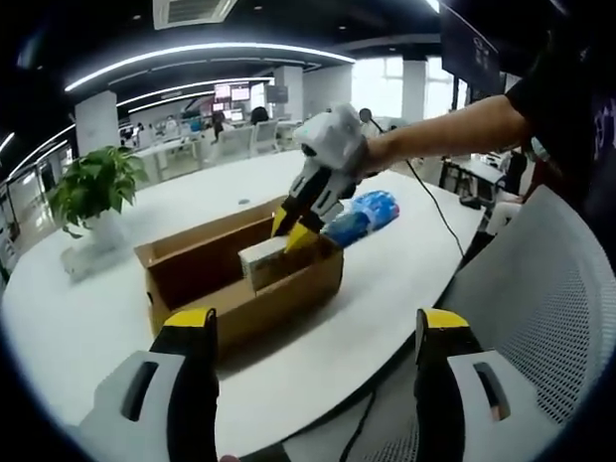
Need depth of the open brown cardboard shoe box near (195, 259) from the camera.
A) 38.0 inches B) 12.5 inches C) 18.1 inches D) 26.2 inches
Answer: B
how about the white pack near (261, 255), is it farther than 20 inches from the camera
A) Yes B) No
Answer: B
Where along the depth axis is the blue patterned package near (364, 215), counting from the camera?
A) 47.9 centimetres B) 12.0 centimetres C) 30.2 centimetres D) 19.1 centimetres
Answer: A
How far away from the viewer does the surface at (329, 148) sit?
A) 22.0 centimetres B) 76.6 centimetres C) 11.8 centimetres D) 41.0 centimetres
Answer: A
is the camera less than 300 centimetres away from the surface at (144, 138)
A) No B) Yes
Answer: A
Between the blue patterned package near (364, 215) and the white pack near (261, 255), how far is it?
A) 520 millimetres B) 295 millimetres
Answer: B
